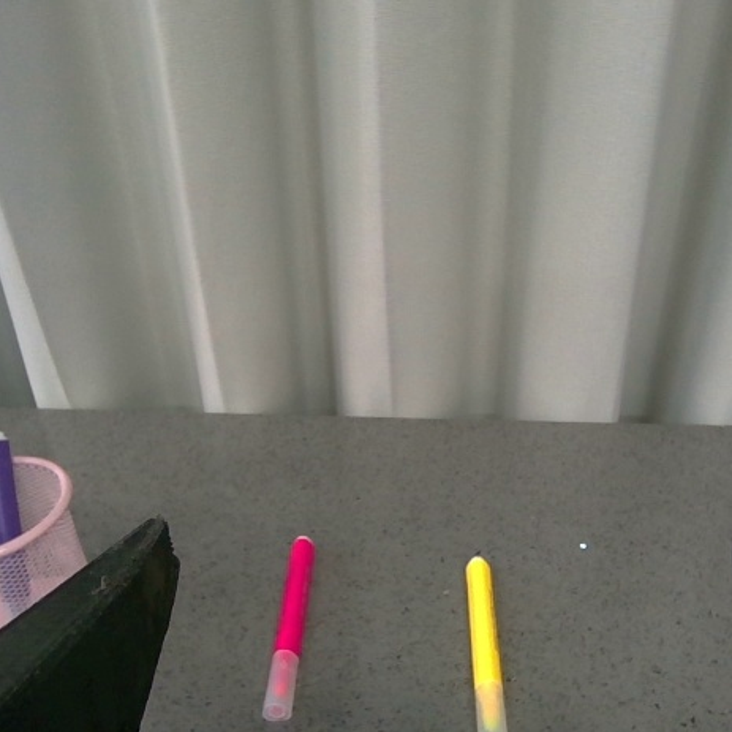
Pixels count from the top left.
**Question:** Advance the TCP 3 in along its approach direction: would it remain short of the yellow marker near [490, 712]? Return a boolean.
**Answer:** True

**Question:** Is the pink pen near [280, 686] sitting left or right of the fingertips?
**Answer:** Left, judging by the image.

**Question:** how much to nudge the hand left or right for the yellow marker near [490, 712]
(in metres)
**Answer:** For the yellow marker near [490, 712]: 0.046 m right.

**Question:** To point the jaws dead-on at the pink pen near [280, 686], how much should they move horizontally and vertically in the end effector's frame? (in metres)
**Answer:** The gripper should go 0.067 m left and 0.267 m down.

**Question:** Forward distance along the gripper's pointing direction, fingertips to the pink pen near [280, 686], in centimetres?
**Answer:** About 18.3 cm along the axis.

